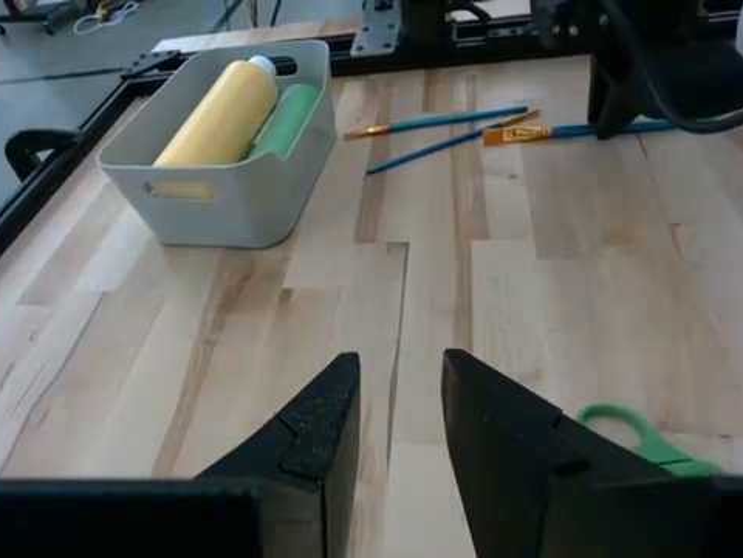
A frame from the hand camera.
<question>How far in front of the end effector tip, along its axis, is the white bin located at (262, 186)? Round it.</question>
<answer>25 cm</answer>
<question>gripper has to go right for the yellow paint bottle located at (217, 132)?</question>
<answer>no</answer>
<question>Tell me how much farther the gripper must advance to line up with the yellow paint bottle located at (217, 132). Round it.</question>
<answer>30 cm</answer>
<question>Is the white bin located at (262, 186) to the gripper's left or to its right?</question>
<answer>left</answer>
